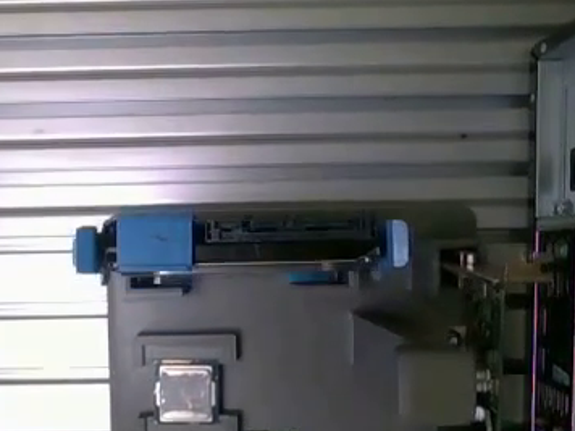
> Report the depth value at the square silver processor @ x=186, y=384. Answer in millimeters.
about 363 mm
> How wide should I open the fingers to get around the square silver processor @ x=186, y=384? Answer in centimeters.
about 3.5 cm
